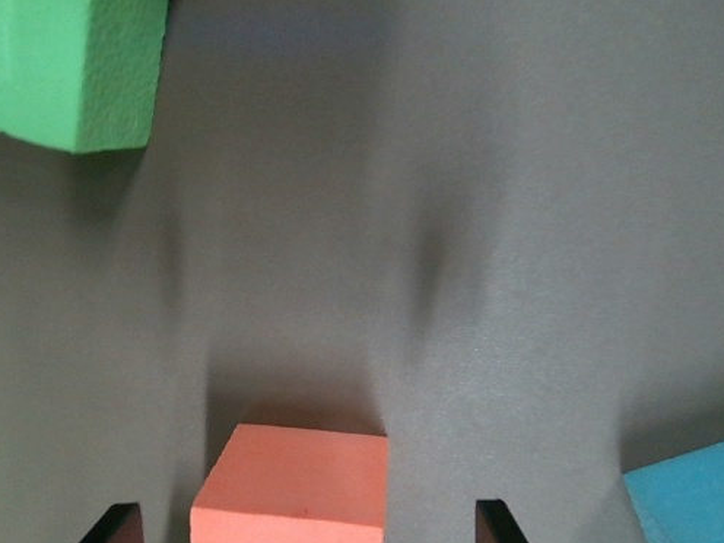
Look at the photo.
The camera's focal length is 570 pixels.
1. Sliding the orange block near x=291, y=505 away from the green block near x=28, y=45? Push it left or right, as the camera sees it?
right
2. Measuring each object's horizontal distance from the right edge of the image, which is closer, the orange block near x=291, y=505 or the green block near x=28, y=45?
the orange block
